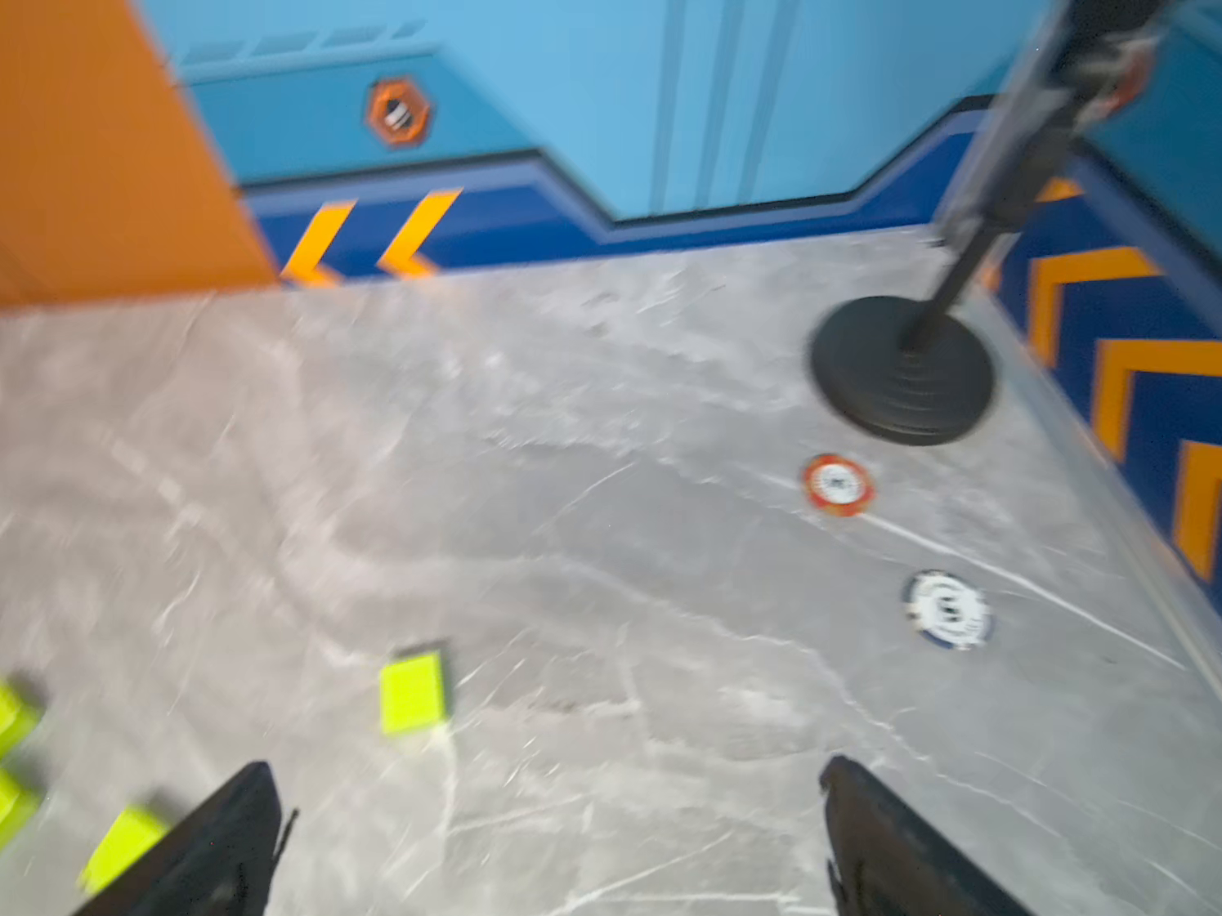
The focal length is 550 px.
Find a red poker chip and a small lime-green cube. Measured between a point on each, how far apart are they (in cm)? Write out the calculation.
Red poker chip: at (839, 484), depth ≈ 33.9 cm
Small lime-green cube: at (414, 679), depth ≈ 28.1 cm
Difference across the image ≈ 26.4 cm
Depth difference = 33.9 − 28.1 = 5.8 cm
Straight-line distance = √(difference across the image² + depth difference²) = √(26.4² + 5.8²) = 27.0 cm
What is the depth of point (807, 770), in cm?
26.2
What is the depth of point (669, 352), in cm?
40.5
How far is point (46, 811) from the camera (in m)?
0.275
